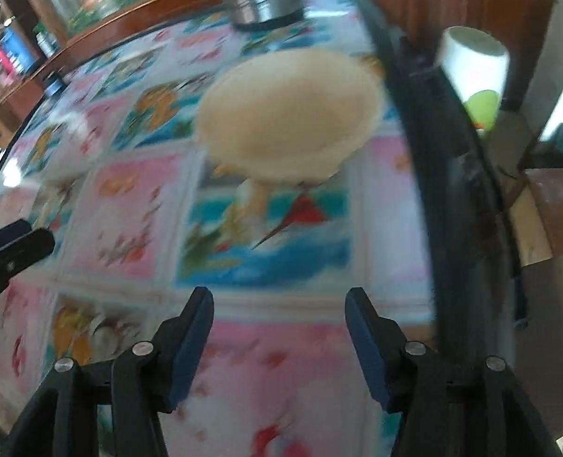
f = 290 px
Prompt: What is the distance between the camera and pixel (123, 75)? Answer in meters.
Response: 0.404 meters.

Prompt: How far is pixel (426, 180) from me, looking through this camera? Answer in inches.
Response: It's roughly 7.7 inches from the lens.

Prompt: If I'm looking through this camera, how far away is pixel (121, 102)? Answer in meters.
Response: I'd say 0.351 meters.

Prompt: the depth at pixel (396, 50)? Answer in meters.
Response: That's 0.273 meters.

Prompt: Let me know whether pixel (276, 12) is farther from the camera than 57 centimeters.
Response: no

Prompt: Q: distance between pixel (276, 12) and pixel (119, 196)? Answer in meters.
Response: Estimated: 0.335 meters.

